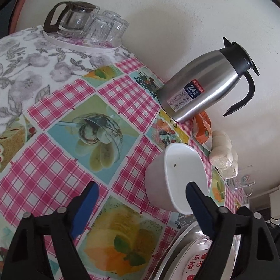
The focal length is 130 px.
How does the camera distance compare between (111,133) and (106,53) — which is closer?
(111,133)

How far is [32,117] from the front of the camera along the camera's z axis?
0.142m

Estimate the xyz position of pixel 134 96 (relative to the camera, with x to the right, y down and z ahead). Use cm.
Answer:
(-1.1, -9.8, 28.9)

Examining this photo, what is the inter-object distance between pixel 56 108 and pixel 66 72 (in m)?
0.092

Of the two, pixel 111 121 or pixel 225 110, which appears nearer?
pixel 111 121

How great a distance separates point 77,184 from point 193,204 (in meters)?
0.136

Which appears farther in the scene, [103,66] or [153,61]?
[153,61]

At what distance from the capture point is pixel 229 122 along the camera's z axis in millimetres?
439

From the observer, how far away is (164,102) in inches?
13.24

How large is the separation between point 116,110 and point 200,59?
0.754ft

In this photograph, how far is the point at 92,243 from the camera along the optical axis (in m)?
0.120

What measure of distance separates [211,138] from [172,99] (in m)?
0.178

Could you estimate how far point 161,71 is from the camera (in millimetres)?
421

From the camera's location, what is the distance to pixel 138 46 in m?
0.393

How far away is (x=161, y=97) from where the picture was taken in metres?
0.340

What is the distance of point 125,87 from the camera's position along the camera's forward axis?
285 mm

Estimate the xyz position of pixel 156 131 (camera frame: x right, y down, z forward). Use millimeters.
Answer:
(34, -18, 277)

